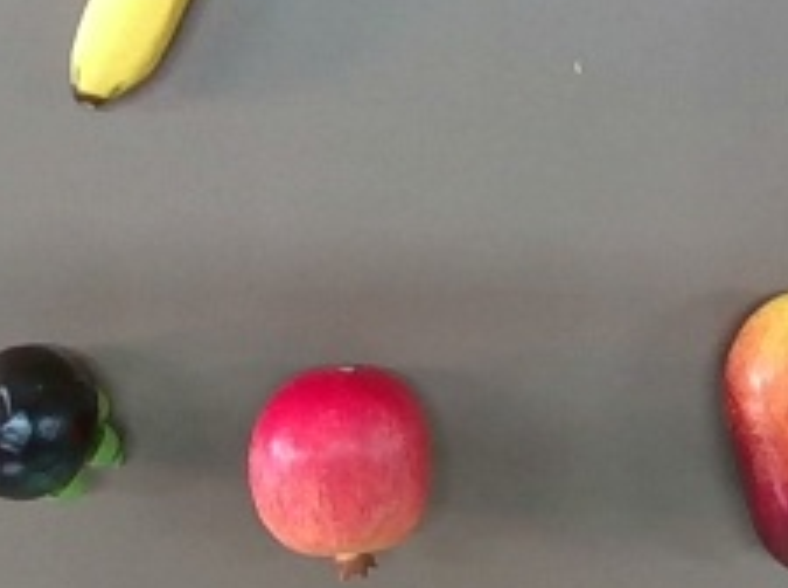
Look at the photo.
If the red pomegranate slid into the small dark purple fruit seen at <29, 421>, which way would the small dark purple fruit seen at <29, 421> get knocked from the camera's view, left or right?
Left

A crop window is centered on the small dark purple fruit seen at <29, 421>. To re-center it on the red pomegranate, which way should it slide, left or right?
Right

